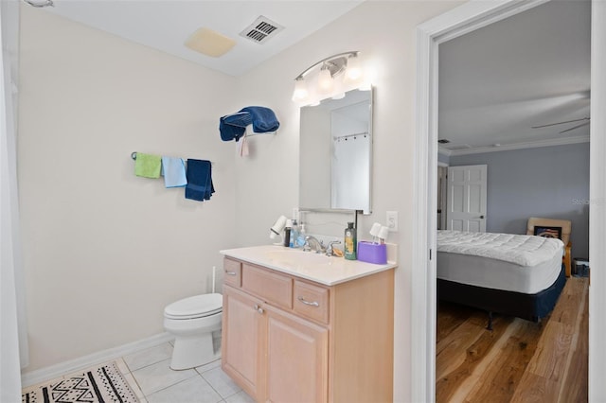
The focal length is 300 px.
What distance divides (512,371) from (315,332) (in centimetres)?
169

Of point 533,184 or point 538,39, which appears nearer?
point 538,39

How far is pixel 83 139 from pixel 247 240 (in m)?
1.50

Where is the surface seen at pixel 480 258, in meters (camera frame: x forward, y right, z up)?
(2.83, 1.70, -0.55)

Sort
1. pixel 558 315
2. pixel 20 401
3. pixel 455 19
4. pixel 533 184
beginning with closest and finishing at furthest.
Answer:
pixel 20 401 < pixel 455 19 < pixel 558 315 < pixel 533 184

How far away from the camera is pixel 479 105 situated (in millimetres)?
3594

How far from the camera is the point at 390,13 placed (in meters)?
1.71

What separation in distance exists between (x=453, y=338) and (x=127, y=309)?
8.99 ft

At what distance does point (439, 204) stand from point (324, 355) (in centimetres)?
623

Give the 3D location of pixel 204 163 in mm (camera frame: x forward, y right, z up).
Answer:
(2682, -897, 348)

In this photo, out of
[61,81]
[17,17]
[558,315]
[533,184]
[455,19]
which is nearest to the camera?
[455,19]

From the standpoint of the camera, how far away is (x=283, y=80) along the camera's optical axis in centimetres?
242

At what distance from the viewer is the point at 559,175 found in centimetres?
521

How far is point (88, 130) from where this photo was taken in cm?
216

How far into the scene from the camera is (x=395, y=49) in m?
1.69

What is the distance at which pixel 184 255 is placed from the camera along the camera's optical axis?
265 centimetres

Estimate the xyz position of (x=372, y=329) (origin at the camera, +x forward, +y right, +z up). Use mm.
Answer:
(1509, 355, -654)

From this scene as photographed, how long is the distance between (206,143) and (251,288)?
1.58 meters

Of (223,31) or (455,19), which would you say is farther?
(223,31)

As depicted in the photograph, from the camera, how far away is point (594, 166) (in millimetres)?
1097

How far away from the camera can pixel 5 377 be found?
949 millimetres

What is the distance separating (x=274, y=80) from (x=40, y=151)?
1743 mm

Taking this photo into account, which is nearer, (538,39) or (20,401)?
(20,401)
